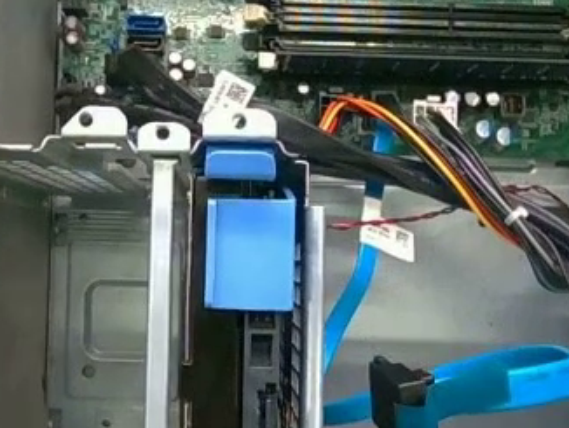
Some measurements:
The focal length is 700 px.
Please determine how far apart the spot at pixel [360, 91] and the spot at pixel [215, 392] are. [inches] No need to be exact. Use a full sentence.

The segment joining the spot at pixel [360, 91] and the spot at pixel [215, 392] has a length of 7 inches.

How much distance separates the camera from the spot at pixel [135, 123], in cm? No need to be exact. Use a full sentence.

The distance from the camera to the spot at pixel [135, 123] is 25 centimetres.

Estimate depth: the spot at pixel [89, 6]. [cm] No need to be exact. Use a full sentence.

From the viewpoint of this photo, the spot at pixel [89, 6] is 30 centimetres away.

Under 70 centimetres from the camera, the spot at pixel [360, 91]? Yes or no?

yes

